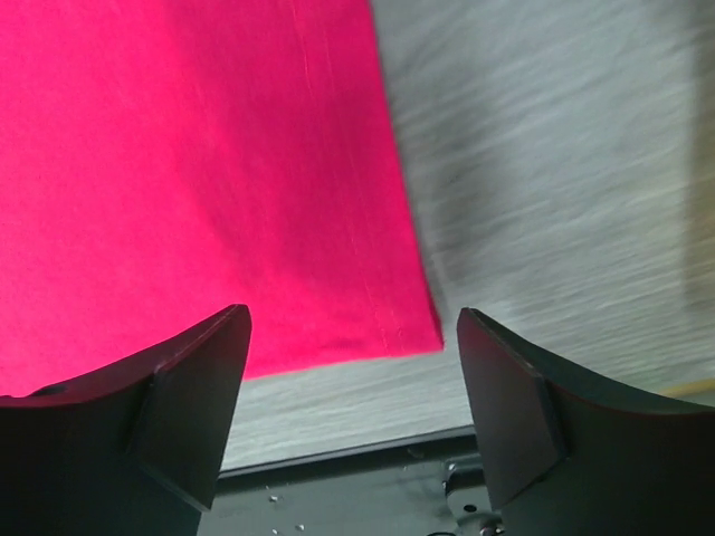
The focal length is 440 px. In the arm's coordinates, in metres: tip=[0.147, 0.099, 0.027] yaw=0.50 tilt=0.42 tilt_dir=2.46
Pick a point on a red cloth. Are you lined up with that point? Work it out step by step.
Red cloth: at (199, 162)
Going straight down, the gripper lands at: (360, 291)
Offset right in the picture ≈ -0.055 m
Offset up in the picture ≈ 0.047 m
Picture right, in the arm's axes = (cos(yaw), sin(yaw)) = (cos(0.50), sin(0.50)) = (0.878, 0.479)
Picture up, in the arm's axes = (-sin(yaw), cos(yaw)) = (-0.479, 0.878)
Move = offset right × picture right + offset up × picture up = -0.055 × (0.878, 0.479) + 0.047 × (-0.479, 0.878) = (-0.071, 0.015) m
New position = tip + move = (0.147, 0.099) + (-0.071, 0.015) = (0.076, 0.114) m
Distance to move = √((-0.071)² + 0.015²) = 0.073 m
Lined up (within 0.02 m)? 0.073 ≥ 0.02, so no
